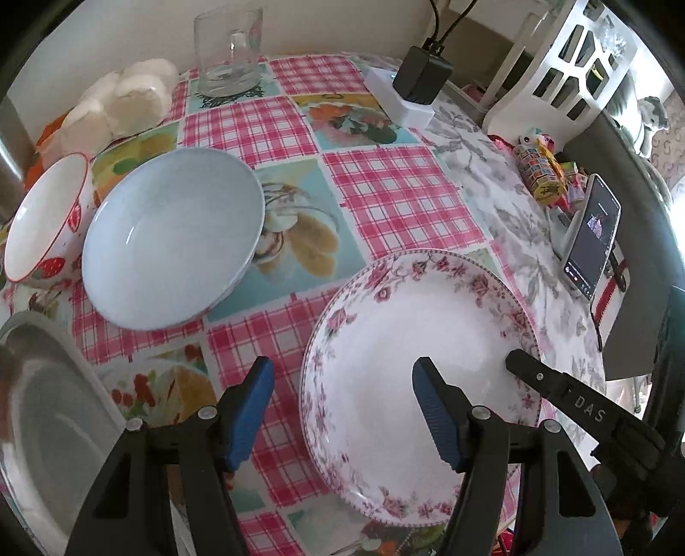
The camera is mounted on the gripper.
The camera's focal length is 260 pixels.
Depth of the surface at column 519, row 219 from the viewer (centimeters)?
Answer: 24.6 cm
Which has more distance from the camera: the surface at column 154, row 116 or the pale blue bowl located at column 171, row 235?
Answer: The surface at column 154, row 116
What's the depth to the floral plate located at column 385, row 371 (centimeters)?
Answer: 16.0 cm
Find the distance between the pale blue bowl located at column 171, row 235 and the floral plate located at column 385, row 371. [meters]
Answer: 0.160 m
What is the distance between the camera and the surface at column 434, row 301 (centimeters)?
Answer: 17.7 cm
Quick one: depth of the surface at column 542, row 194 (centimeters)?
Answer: 27.5 cm
